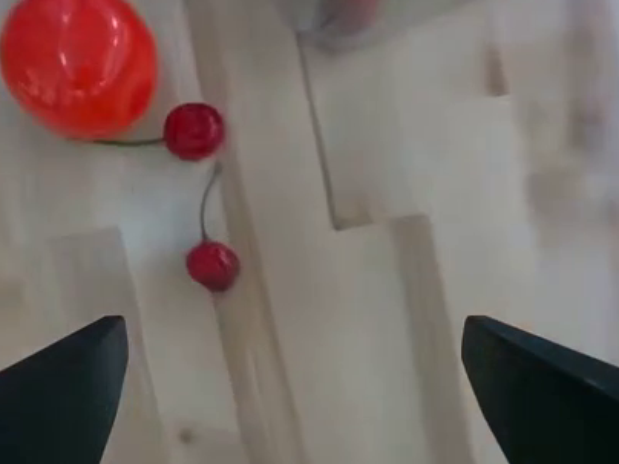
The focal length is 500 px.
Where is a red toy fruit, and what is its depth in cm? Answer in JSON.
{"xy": [75, 39], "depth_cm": 16.2}
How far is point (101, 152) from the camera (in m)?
0.205
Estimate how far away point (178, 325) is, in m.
0.210
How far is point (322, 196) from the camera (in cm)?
21.3
